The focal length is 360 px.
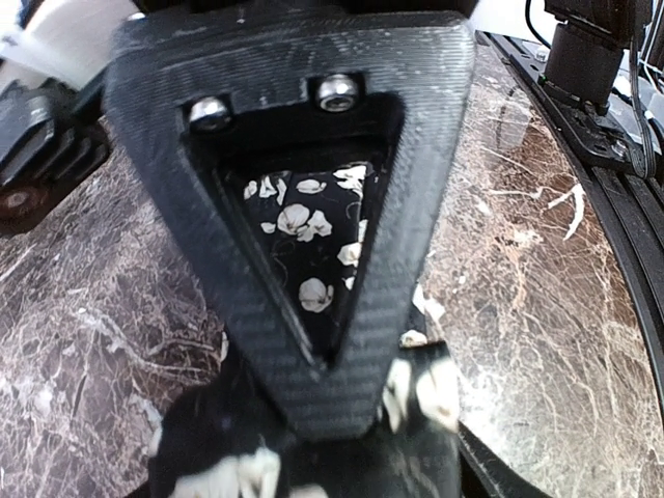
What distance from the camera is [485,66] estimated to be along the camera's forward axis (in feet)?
0.95

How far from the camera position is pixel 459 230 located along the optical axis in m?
0.15

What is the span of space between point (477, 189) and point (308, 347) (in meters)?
0.14

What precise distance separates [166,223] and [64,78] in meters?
0.06

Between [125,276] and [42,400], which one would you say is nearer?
[42,400]

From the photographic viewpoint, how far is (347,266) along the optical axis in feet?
0.41

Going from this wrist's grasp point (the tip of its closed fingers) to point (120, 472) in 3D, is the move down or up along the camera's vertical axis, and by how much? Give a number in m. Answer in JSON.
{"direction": "down", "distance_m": 0.019}

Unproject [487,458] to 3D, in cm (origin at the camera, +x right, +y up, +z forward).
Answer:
(3.5, -4.5, 6.2)

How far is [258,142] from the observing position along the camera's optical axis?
6.3 cm

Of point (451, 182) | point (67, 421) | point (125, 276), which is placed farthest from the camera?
point (451, 182)

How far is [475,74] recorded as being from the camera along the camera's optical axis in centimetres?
27.5

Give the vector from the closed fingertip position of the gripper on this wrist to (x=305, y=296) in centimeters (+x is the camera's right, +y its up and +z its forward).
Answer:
(-0.8, 3.9, 2.5)

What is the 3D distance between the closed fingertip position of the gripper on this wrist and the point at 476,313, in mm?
71

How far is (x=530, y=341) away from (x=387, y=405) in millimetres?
82

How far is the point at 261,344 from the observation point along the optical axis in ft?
0.20

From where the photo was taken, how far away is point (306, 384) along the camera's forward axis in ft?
0.20

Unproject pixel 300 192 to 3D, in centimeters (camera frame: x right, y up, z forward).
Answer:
(-1.0, 2.5, 14.9)

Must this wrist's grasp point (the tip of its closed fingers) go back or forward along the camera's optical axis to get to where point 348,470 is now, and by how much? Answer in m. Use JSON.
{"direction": "back", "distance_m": 0.034}

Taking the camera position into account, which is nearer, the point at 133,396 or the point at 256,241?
the point at 256,241

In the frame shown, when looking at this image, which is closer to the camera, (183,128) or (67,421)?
(183,128)

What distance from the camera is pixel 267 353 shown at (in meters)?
0.06

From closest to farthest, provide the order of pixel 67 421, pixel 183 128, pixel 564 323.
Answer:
pixel 183 128
pixel 67 421
pixel 564 323

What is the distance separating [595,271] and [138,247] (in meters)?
0.21

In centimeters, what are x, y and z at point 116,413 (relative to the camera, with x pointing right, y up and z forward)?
(-7.2, -5.7, 10.1)

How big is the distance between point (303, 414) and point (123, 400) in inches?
3.23

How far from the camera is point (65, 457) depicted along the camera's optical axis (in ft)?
0.29

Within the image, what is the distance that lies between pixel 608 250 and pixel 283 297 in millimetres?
170
